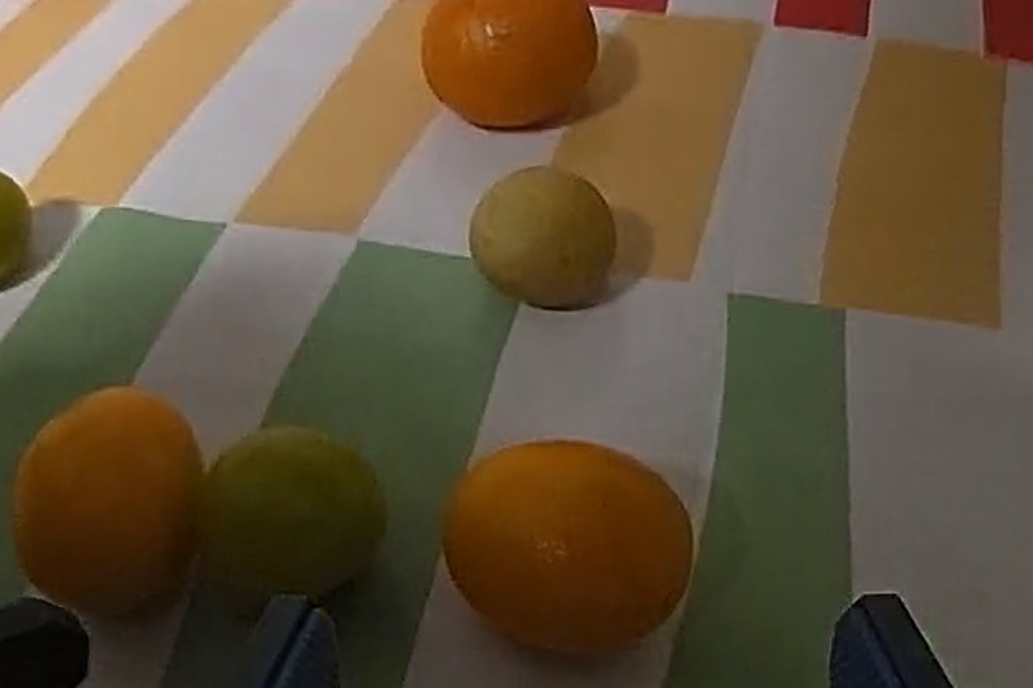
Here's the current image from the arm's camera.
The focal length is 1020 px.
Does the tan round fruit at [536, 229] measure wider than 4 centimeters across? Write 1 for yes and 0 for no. 0
